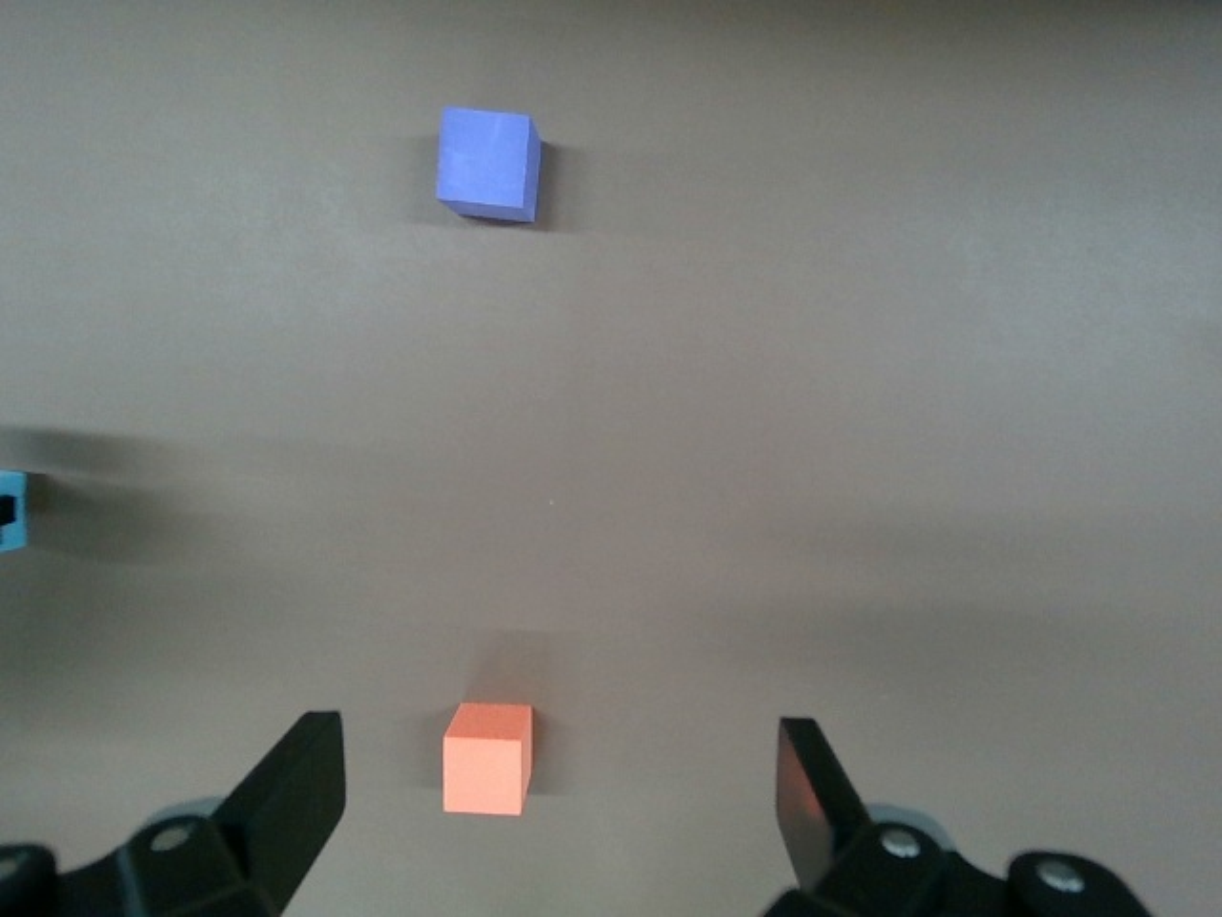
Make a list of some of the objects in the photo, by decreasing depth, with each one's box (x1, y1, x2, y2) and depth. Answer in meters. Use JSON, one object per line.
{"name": "light blue plastic part", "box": [0, 470, 29, 552], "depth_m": 0.570}
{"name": "orange cube", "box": [443, 703, 533, 816], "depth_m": 0.567}
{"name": "blue cube", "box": [437, 107, 542, 224], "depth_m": 0.497}

